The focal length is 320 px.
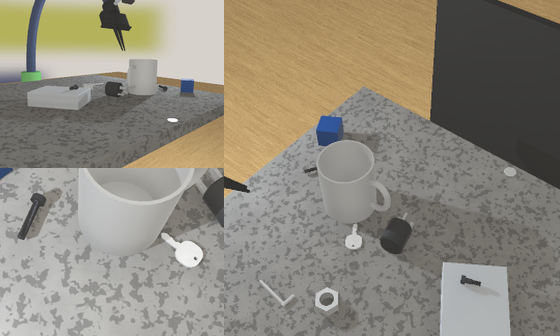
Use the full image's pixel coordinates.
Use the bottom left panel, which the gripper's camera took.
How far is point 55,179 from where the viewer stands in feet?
1.146

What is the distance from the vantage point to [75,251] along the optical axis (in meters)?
0.322

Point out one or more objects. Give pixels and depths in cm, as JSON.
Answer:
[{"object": "mug", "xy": [134, 172], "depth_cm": 33.4}, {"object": "bolt", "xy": [31, 214], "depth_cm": 32.0}]

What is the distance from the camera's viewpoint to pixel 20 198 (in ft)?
1.103

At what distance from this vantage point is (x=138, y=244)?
0.986 feet

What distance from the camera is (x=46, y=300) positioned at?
0.987ft

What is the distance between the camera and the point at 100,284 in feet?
1.023
